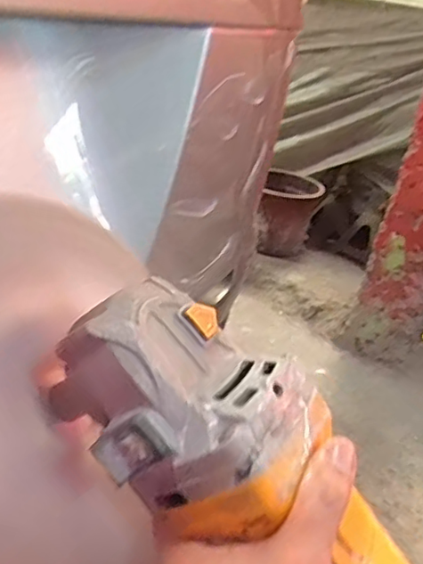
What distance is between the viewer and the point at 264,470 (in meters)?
0.252

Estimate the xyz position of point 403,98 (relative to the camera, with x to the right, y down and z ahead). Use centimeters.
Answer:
(53.8, -50.2, 176.2)

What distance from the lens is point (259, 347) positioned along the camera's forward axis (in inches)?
62.22

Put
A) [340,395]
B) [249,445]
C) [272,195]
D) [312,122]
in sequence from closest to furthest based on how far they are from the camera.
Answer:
[249,445], [340,395], [272,195], [312,122]

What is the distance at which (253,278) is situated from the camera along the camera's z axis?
5.920 ft

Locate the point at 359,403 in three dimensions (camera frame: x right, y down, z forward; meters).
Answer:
(0.329, 0.271, 1.307)

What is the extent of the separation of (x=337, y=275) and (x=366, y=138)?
1.486ft

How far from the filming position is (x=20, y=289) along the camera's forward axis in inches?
13.36

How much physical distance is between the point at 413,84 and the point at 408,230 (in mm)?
511

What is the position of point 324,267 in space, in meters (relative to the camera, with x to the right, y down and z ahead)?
(0.361, -0.039, 1.937)

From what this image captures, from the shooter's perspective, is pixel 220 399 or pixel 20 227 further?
pixel 20 227

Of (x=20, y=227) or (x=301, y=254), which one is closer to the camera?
(x=20, y=227)

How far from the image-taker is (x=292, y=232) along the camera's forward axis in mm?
1925

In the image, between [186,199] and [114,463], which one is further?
[186,199]

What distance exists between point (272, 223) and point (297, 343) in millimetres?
455

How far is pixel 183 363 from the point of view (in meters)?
0.282

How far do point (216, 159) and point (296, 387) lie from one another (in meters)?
0.238

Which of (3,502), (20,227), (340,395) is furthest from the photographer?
(340,395)

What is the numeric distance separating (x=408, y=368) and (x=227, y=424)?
4.310 ft

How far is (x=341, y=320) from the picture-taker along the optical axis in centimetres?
158.1

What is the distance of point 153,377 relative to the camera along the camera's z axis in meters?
0.269

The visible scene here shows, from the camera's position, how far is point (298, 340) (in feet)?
5.250

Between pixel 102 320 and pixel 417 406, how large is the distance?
121.8 cm
